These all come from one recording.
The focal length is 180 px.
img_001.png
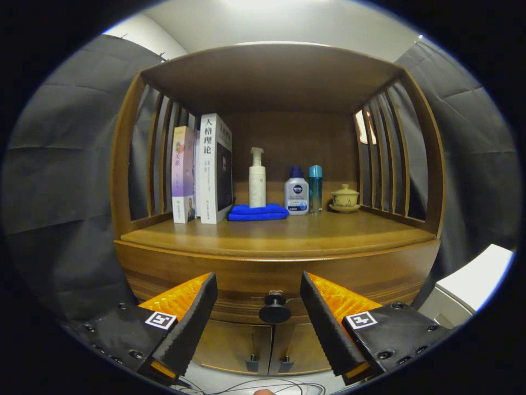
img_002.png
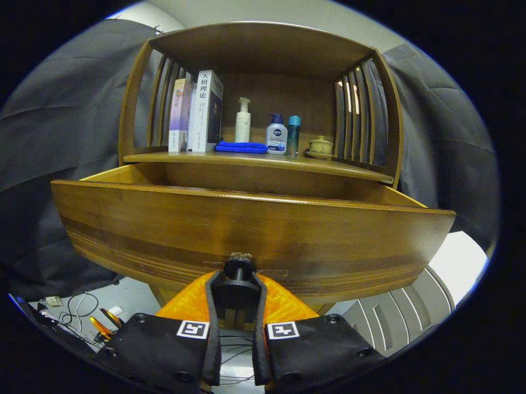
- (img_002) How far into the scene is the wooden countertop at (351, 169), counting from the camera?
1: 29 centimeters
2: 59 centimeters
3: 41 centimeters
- 1: 29 centimeters
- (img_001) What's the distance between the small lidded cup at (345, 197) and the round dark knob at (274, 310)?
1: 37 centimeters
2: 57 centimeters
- 1: 37 centimeters
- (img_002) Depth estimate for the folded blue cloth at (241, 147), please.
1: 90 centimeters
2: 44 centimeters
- 2: 44 centimeters
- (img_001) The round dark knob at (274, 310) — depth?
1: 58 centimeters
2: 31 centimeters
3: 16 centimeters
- 3: 16 centimeters
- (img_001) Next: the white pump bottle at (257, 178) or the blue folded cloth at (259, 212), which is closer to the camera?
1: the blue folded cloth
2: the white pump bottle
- 1: the blue folded cloth
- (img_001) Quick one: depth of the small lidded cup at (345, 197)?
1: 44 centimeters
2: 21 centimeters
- 1: 44 centimeters
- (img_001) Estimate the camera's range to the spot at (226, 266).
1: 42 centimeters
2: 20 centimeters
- 2: 20 centimeters
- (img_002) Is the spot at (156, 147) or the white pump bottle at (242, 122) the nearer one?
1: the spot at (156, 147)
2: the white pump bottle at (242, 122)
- 1: the spot at (156, 147)
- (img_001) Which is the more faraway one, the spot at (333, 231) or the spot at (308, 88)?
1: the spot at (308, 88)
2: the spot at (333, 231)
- 1: the spot at (308, 88)
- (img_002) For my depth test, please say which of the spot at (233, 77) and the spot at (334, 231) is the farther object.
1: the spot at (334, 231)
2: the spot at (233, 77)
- 2: the spot at (233, 77)
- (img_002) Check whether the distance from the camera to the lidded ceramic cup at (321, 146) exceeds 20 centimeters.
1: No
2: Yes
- 2: Yes
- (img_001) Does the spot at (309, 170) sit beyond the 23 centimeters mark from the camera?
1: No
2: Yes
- 2: Yes
